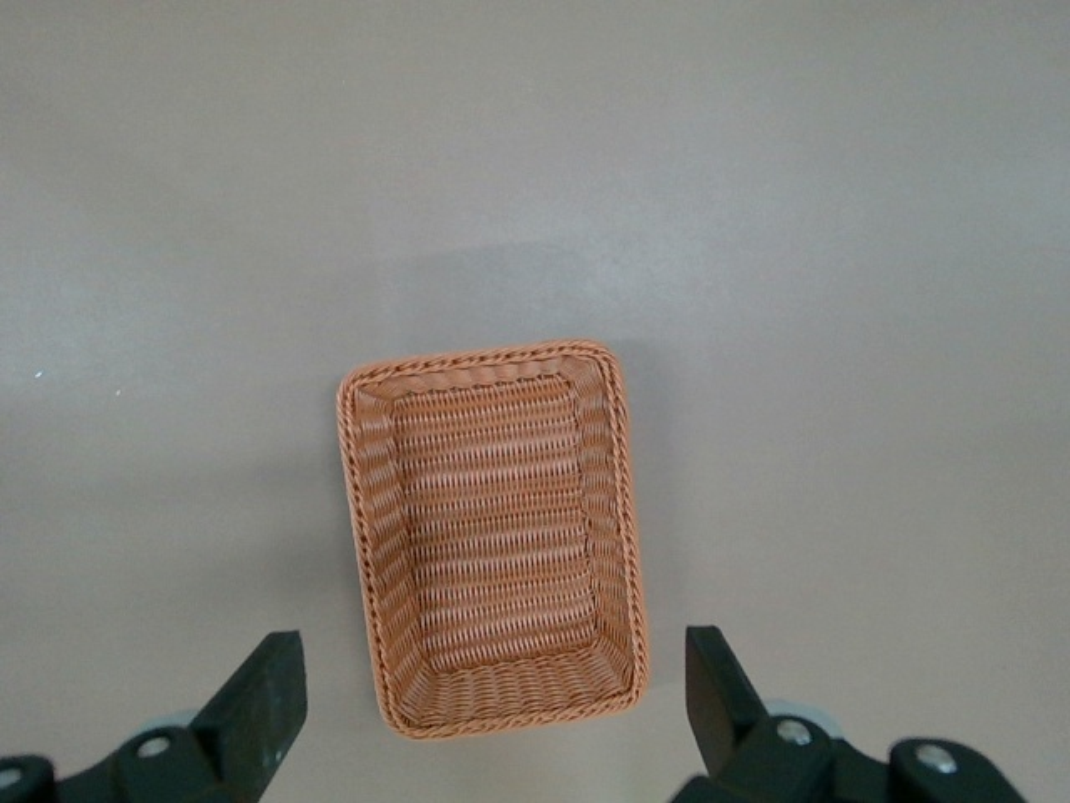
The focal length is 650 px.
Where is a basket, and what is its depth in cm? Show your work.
Position in the image: (489, 475)
Edge pixels: (474, 352), (521, 727)
Size in the image = sqrt((521 - 474)^2 + (727 - 352)^2) = 378 px
Physical size ≈ 33.8 cm
Distance = focal length * physical size / size in the image = 650 * 33.8 / 378 = 58.1 cm
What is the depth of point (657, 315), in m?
0.606
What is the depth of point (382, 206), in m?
0.585
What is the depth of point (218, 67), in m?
0.566
